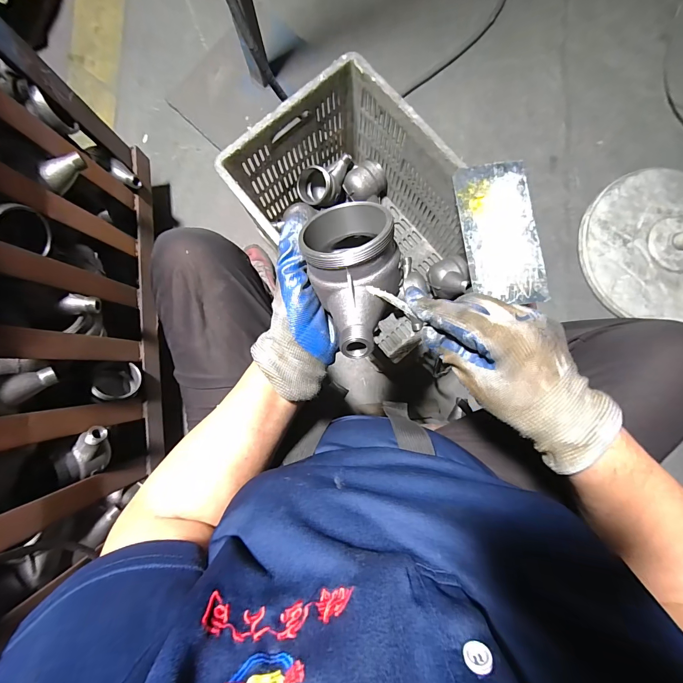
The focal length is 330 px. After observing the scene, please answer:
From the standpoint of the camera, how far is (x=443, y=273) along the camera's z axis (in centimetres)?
69.3

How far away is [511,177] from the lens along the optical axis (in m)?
0.543

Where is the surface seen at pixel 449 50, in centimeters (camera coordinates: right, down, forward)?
(27.1, -73.1, 83.8)

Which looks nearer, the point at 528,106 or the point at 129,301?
the point at 129,301

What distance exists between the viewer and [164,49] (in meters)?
0.845

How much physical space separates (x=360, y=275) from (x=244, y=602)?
213mm

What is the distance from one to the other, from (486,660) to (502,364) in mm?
150

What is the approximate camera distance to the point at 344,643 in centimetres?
13.0

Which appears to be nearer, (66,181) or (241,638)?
(241,638)

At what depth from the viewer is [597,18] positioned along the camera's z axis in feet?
2.601

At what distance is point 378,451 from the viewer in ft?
0.974

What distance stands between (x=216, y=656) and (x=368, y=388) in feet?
2.180

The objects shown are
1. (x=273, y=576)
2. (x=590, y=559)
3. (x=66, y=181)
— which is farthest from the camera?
(x=66, y=181)

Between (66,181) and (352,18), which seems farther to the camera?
(352,18)

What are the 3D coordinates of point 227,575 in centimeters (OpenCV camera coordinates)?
(-5.7, 11.8, 16.8)

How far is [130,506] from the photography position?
28.3 centimetres

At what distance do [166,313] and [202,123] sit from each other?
69.2cm

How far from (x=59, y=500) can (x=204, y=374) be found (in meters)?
0.307

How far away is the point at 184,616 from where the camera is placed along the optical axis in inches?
5.64

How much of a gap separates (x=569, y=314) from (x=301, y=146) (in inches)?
28.56

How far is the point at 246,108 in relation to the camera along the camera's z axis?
2.668 feet

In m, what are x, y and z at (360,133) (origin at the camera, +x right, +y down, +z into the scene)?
(0.041, -0.445, 0.712)

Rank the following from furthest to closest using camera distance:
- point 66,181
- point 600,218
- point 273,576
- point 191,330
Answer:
1. point 600,218
2. point 66,181
3. point 191,330
4. point 273,576
